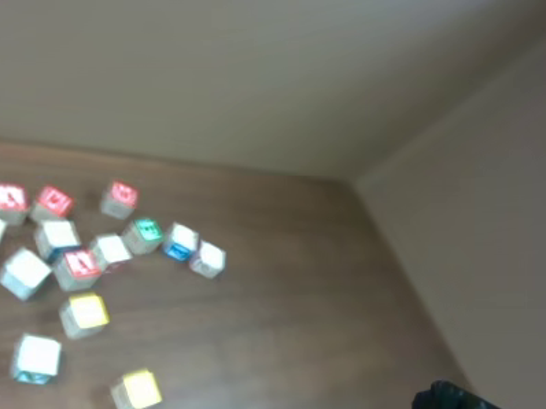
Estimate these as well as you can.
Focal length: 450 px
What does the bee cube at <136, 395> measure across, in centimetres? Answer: 4.3 centimetres.
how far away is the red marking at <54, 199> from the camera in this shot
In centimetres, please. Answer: 47.2 centimetres.
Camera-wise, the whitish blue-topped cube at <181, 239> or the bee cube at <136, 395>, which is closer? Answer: The bee cube.
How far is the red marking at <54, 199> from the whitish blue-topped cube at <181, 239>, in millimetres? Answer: 160 millimetres.
